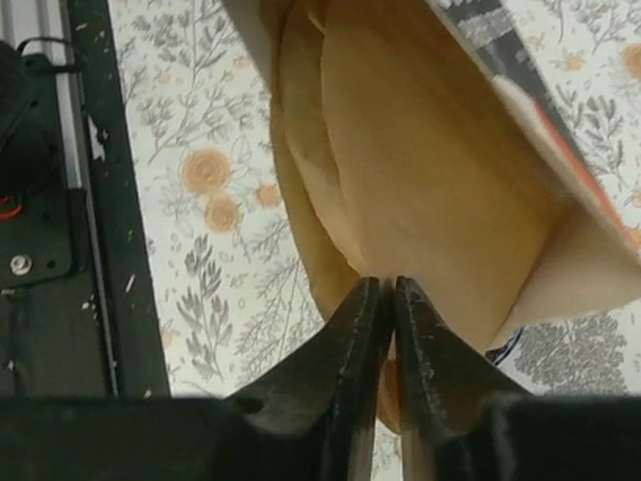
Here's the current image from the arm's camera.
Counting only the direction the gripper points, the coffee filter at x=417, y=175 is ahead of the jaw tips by 0.040 metres.
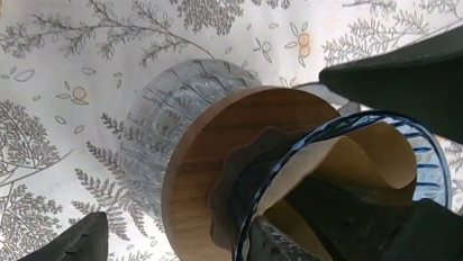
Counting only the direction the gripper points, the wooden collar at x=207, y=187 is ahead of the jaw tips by 0.032 metres.
